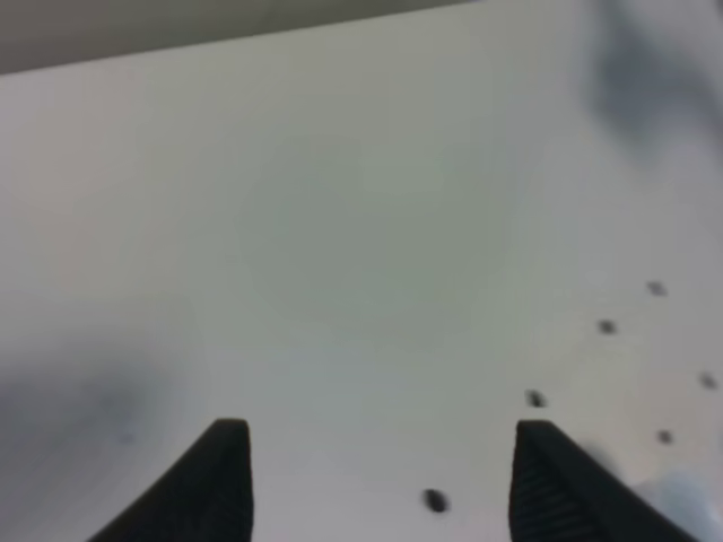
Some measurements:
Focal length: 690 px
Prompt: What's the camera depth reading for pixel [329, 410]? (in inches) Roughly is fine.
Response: Somewhere near 11 in.

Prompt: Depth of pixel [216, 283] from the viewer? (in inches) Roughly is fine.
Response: It's about 10 in away.

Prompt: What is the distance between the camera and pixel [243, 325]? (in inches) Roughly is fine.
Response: 10 in or so.

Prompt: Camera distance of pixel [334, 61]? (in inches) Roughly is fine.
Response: It's about 14 in away.

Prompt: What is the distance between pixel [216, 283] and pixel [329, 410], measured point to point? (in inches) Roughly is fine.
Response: Around 3 in, point to point.

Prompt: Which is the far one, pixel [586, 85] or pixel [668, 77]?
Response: Pixel [668, 77] is the more distant one.

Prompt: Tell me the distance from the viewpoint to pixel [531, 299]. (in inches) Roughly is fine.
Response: Depth: 15 in.

